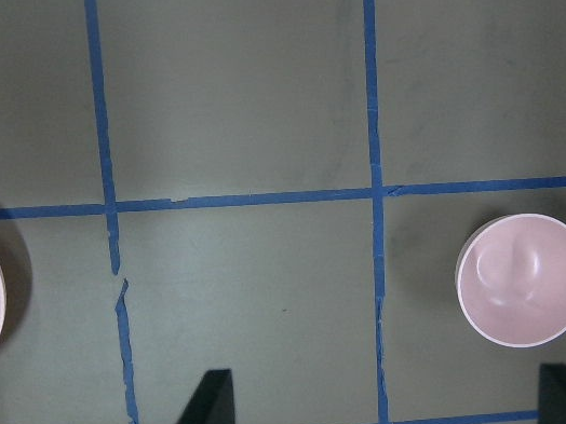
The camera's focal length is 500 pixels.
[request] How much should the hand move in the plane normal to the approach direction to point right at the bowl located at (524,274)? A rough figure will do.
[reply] 16 centimetres right, then 5 centimetres down
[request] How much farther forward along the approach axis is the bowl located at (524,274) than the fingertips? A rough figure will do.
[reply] Roughly 32 centimetres
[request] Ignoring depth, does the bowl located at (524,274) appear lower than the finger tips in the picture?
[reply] No
